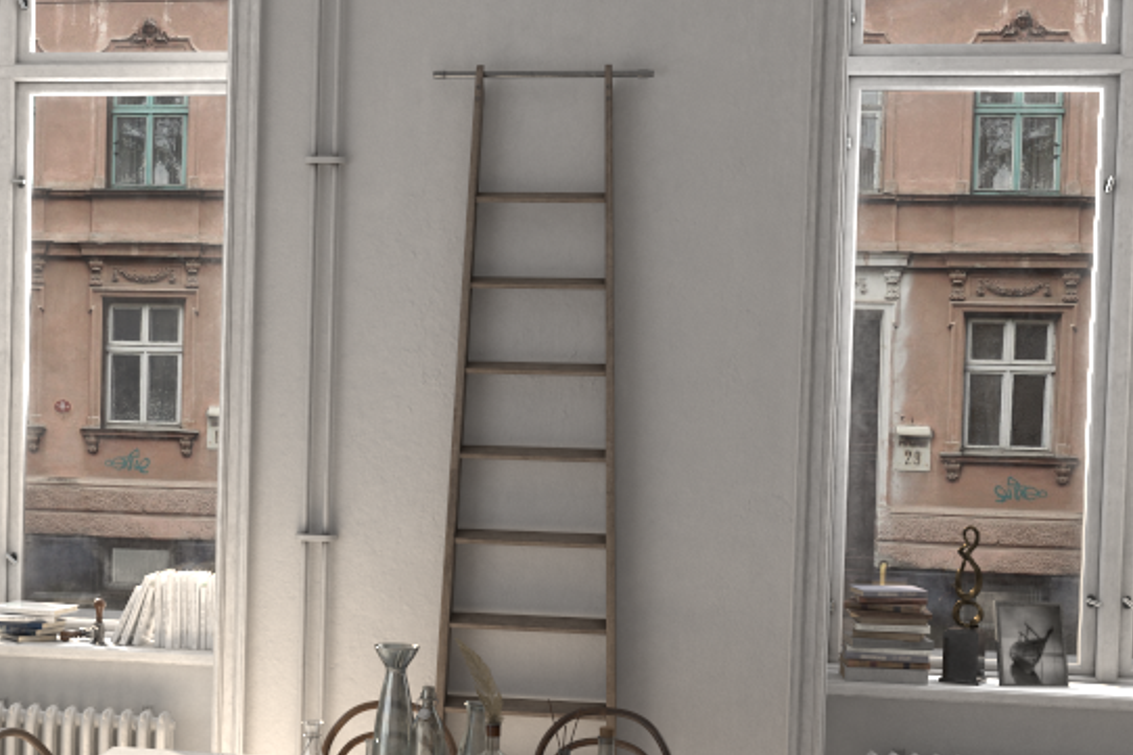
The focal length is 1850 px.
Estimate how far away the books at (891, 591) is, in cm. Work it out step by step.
Endpoints: (847, 592), (927, 593)
Actual size ≈ 25.0 cm
Size in the image = √((927 - 847)² + (593 - 592)²) = 80 px
Distance = focal length · actual size / size in the image = 1850 · 25.0 / 80 = 578.1 cm
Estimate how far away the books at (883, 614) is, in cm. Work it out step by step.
Endpoints: (843, 615), (932, 614)
Actual size ≈ 27.6 cm
Size in the image = √((932 - 843)² + (615 - 614)²) = 89 px
Distance = focal length · actual size / size in the image = 1850 · 27.6 / 89 = 573.7 cm
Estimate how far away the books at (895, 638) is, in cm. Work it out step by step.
Endpoints: (851, 640), (931, 635)
Actual size ≈ 25.1 cm
Size in the image = √((931 - 851)² + (640 - 635)²) = 80 px
Distance = focal length · actual size / size in the image = 1850 · 25.1 / 80 = 580.4 cm
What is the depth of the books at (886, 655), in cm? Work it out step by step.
Endpoints: (842, 650), (930, 656)
Actual size ≈ 27.5 cm
Size in the image = √((930 - 842)² + (656 - 650)²) = 88 px
Distance = focal length · actual size / size in the image = 1850 · 27.5 / 88 = 578.1 cm
